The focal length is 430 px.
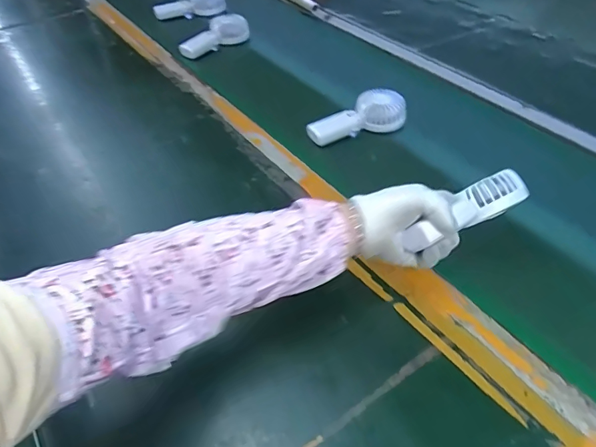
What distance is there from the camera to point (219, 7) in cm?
111.6

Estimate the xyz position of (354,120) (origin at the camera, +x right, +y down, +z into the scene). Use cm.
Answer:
(9.6, -17.7, 73.1)

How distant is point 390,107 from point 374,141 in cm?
6.8

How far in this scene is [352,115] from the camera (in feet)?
2.42

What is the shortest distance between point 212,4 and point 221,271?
37.46 inches

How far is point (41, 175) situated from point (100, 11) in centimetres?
63.7

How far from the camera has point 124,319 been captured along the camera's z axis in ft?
1.01

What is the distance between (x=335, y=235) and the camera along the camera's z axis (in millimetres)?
426

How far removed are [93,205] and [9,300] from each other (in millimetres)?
502

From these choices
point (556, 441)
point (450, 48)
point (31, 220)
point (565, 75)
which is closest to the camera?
point (556, 441)

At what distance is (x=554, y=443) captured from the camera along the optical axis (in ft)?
1.26

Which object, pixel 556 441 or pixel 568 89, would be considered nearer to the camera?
pixel 556 441

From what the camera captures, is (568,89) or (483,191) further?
(568,89)

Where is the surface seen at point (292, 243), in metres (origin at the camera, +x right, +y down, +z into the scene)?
(-0.005, 0.019, 0.413)

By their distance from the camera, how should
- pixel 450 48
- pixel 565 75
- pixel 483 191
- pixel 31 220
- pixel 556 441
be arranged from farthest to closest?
pixel 450 48 → pixel 565 75 → pixel 31 220 → pixel 483 191 → pixel 556 441

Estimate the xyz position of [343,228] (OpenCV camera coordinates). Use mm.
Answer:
(46, 5, 431)

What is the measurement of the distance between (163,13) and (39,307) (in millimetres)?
1043

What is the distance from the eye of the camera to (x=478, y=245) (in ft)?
1.76

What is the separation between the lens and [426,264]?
0.47 metres

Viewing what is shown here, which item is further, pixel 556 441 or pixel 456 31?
pixel 456 31

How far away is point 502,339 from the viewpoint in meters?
0.46

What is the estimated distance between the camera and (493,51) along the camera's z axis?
1.01 meters
